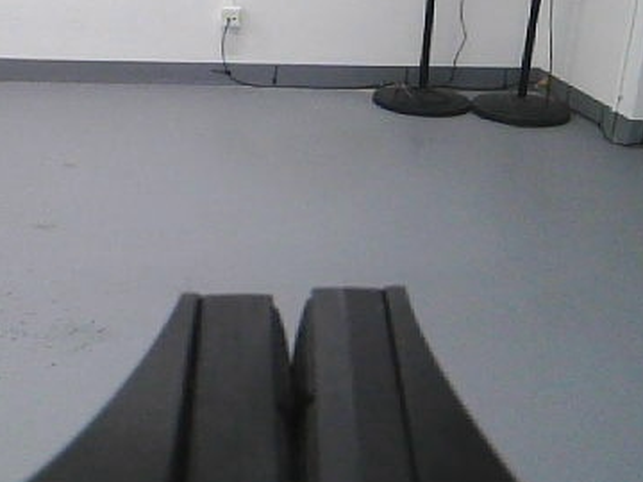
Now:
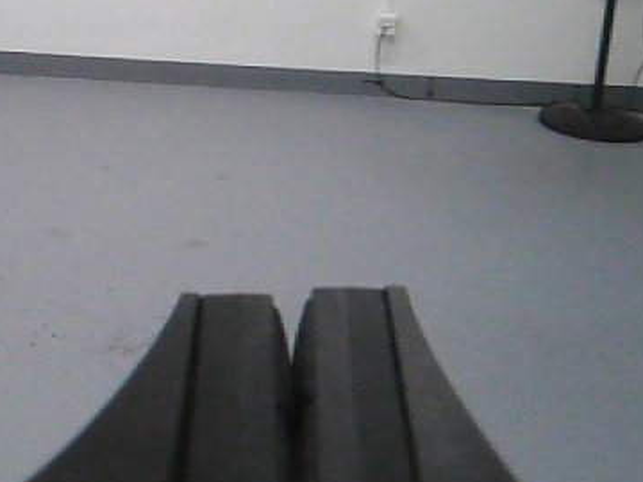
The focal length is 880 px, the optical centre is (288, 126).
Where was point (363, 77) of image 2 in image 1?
[211, 67]
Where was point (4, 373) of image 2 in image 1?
out of view
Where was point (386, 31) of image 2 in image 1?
[231, 22]
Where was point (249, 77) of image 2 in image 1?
[99, 71]
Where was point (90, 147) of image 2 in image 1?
out of view
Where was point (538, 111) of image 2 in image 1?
[372, 92]
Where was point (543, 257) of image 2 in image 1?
[369, 220]
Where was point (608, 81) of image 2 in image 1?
[432, 62]
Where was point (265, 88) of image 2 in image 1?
[116, 81]
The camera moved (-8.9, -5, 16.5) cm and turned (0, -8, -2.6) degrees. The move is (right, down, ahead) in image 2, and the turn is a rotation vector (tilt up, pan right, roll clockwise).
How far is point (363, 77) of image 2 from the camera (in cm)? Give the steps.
Match in image 1: (211, 67)
Lens distortion: small
With the camera's turn undone = (211, 67) rotated by (0, 8, 2.6) degrees = (337, 66)
Disparity in x = 337 - 363 = -26 px
Pixels from centre = 337 - 288 = 49 px
Depth = (focal length * move right - pixels from centre * move ahead) / disparity = (880 * (-8.9) - 49 * 16.5) / (-26) = (-7832 - 808.5) / (-26) = -8640.5 / (-26) = 332.3 cm
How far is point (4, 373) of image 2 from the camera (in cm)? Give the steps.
Match in image 1: out of view, so can't triangulate
Depth ≈ 164.2 cm
